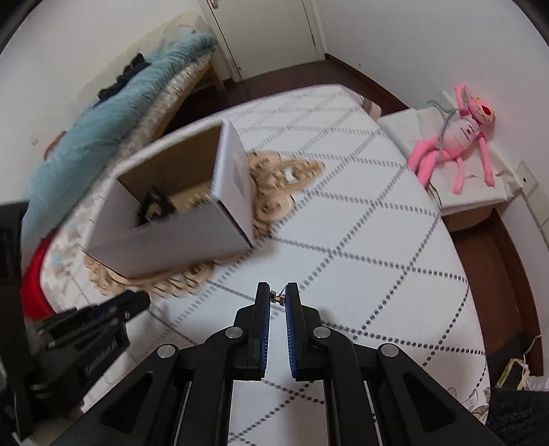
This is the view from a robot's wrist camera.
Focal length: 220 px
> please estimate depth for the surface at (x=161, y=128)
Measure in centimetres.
Its depth is about 74.9 centimetres.
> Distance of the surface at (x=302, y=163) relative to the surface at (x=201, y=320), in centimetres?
I get 19.4 centimetres.
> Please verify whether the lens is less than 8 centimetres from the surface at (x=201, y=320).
No
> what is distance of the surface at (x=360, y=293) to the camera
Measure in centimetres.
About 14.9 centimetres from the camera.
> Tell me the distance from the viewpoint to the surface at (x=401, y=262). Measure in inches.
About 6.0 inches.
